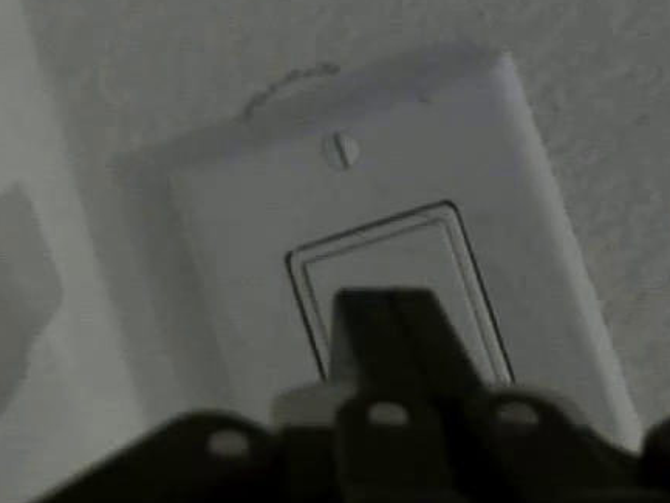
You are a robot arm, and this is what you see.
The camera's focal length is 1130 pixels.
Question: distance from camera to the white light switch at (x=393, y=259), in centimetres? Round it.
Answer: About 22 centimetres

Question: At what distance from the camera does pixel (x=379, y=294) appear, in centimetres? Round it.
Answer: About 17 centimetres

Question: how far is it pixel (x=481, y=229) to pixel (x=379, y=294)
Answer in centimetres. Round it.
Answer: About 5 centimetres

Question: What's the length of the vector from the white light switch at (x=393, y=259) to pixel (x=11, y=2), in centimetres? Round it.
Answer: About 9 centimetres

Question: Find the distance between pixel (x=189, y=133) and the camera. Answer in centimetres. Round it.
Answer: About 23 centimetres

